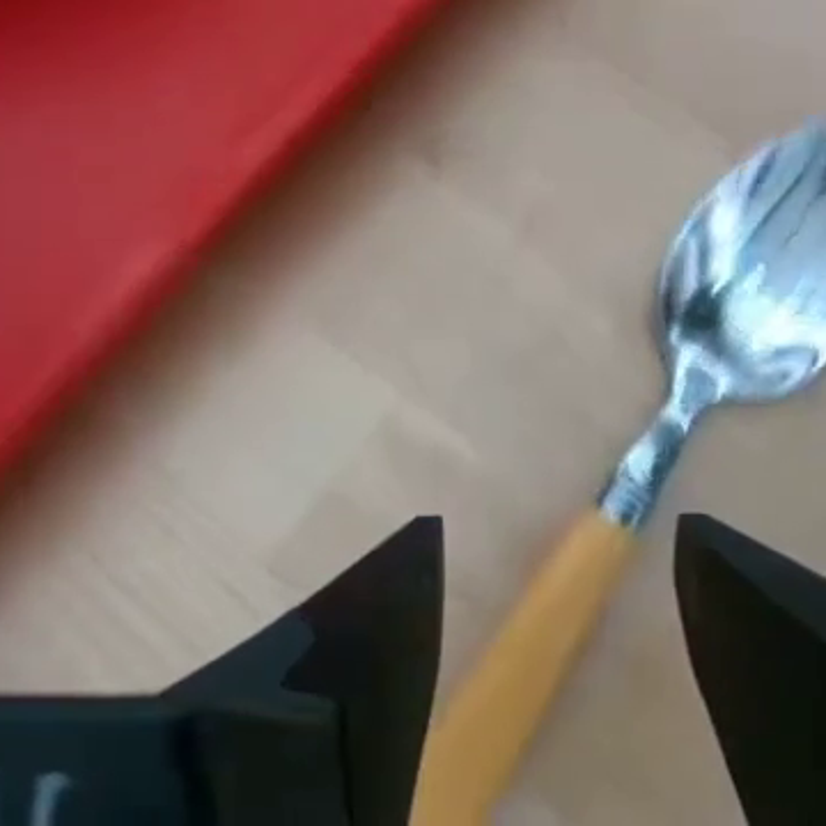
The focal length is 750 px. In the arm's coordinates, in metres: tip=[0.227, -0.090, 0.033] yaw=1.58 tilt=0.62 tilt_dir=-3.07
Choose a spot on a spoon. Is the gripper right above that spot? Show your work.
Spoon: pixel (723, 324)
Spot straight below the gripper: (550, 560)
Error right in the image ≈ 0.036 m
Error up in the image ≈ 0.047 m
Image right, in the arm's axes = (cos(yaw), sin(yaw)) = (cos(1.58), sin(1.58)) = (-0.009, 1.000)
Image up, in the arm's axes = (-sin(yaw), cos(yaw)) = (-1.000, -0.009)
Move = error right × image right + error up × image up = 0.036 × (-0.009, 1.000) + 0.047 × (-1.000, -0.009) = (-0.047, 0.036) m
Target = tip + move = (0.227, -0.090) + (-0.047, 0.036) = (0.180, -0.054) m
Length of the move = √((-0.047)² + 0.036²) = 0.059 m
Lined up (within 0.02 m)? 0.059 ≥ 0.02, so no
